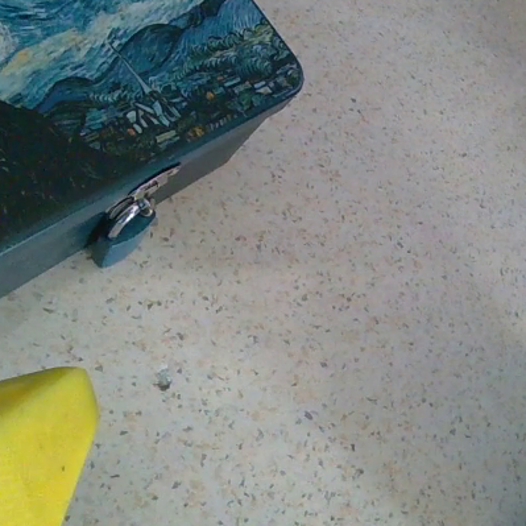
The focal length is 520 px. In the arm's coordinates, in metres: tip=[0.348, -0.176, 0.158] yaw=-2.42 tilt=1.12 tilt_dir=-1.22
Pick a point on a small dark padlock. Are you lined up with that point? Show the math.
Small dark padlock: at (129, 219)
Where the gripper would land if it went straight down: (123, 449)
Gap right in the picture: about -0.024 m
Gap up in the picture: about 0.077 m
Picture right, in the arm's axes = (cos(yaw), sin(yaw)) = (cos(-2.42), sin(-2.42)) = (-0.751, -0.661)
Picture up, in the arm's axes = (-sin(yaw), cos(yaw)) = (0.661, -0.751)
Move = gap right * picture right + gap up * picture up = -0.024 * (-0.751, -0.661) + 0.077 * (0.661, -0.751) = (0.069, -0.042) m
New position = tip + move = (0.348, -0.176) + (0.069, -0.042) = (0.417, -0.218) m
Length of the move = sqrt(0.069^2 + (-0.042)^2) = 0.081 m
Lined up (within 0.02 m)? 0.081 >= 0.02, so no
